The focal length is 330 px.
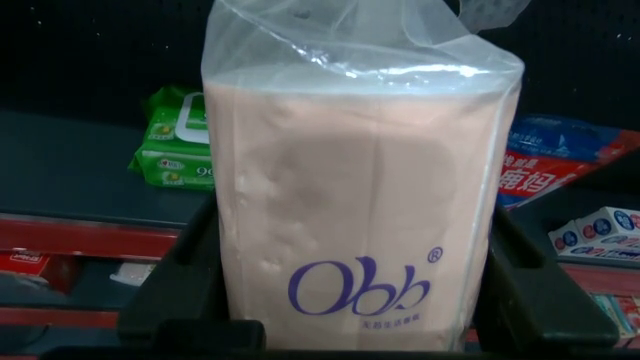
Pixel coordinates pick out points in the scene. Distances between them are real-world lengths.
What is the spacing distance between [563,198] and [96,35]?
69.1 cm

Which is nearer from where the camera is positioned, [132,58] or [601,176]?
[132,58]

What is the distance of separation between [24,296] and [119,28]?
0.626 metres

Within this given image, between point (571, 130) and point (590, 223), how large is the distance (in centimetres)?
18.1

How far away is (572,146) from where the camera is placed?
0.339 m

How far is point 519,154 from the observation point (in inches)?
13.78

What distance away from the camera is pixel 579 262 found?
0.458 meters

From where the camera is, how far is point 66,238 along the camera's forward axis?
355 millimetres

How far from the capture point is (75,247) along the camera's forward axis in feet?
1.184

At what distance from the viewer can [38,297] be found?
0.656 meters

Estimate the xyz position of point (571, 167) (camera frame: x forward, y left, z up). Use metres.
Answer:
(0.370, -0.292, 0.014)

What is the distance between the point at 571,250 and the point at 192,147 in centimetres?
51.4

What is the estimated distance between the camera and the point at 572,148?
34.0cm

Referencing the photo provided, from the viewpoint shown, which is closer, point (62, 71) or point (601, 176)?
point (62, 71)

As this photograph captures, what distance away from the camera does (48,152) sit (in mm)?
384

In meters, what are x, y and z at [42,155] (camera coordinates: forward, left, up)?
(0.380, 0.320, 0.028)

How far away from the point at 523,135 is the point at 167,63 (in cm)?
39.4

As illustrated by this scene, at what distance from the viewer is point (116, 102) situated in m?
0.406

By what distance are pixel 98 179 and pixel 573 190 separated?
711mm

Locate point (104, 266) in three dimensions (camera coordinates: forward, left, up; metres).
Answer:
(0.707, 0.462, -0.190)

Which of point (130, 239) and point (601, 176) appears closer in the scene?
point (130, 239)
